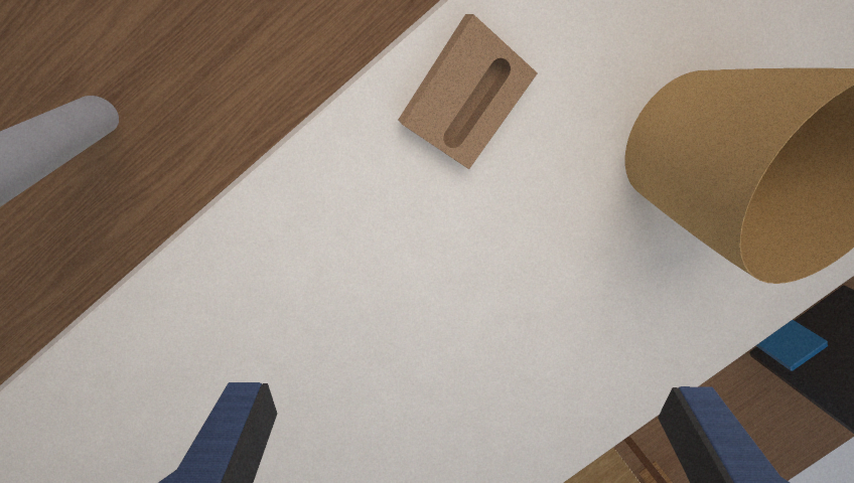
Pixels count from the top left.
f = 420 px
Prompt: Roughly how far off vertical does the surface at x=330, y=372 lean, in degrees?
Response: 90 deg

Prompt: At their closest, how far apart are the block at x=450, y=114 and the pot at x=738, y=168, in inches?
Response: 6 in

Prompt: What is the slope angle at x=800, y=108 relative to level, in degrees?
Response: 87 deg

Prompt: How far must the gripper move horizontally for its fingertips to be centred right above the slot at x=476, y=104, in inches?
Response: 5 in

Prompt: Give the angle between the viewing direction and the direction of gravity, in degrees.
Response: 33 deg

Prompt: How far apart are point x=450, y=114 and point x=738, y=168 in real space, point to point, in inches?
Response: 10 in

